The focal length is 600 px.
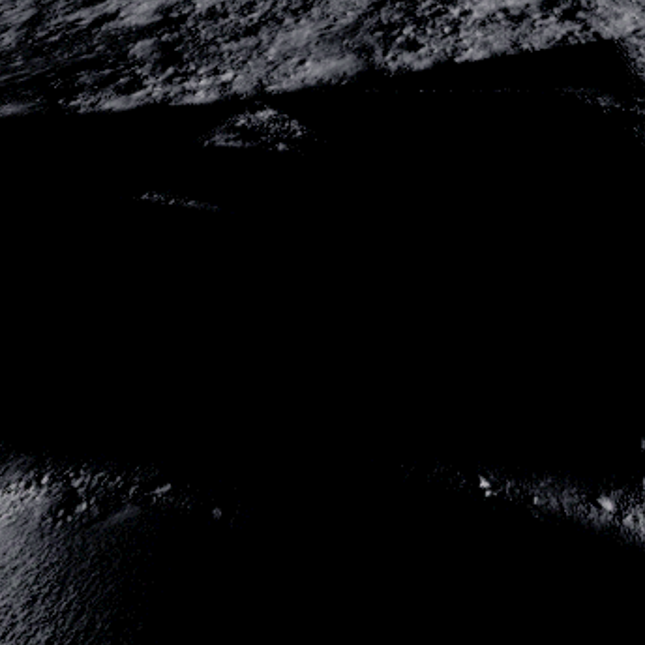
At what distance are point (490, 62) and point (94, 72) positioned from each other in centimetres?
549

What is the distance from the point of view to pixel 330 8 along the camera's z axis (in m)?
9.84

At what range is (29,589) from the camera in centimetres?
154

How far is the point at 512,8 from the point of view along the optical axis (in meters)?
9.76

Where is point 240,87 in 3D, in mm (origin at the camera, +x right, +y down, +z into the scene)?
(-1057, -3102, 7500)

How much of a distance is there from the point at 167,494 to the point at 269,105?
5894mm

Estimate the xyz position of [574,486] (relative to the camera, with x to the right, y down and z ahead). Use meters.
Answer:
(0.77, 0.48, 1.89)

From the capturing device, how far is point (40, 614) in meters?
1.49

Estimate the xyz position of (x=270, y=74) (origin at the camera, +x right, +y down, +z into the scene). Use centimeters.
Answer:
(-70, -343, 781)

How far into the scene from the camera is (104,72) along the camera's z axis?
7806 millimetres

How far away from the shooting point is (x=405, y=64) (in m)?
8.00

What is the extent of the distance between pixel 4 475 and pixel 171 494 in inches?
18.3

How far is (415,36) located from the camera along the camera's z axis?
345 inches

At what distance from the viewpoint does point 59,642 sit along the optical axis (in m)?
1.44

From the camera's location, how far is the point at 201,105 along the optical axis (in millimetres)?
7072

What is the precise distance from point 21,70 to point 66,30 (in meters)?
1.83

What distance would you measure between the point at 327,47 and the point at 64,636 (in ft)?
28.0
